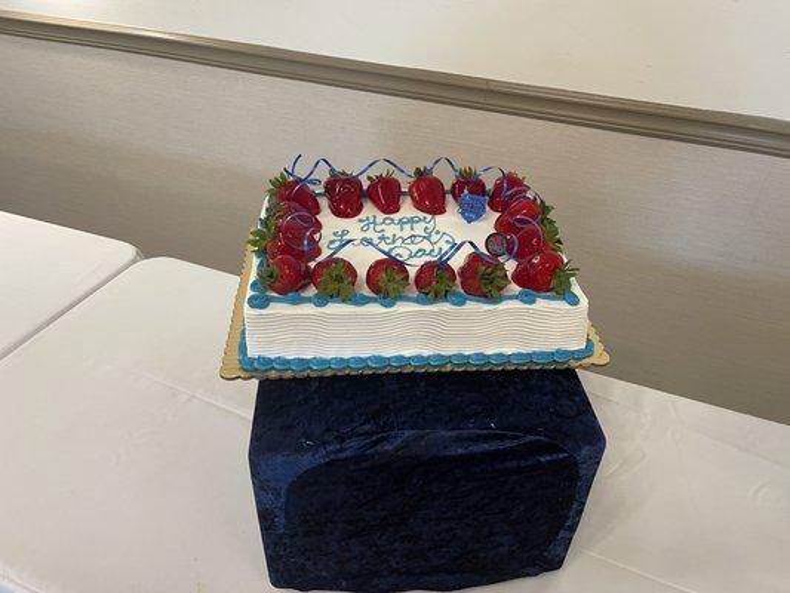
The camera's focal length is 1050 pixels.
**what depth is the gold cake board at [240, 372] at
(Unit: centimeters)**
96 cm

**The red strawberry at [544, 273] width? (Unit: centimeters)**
4 cm

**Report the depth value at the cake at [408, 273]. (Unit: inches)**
39 in

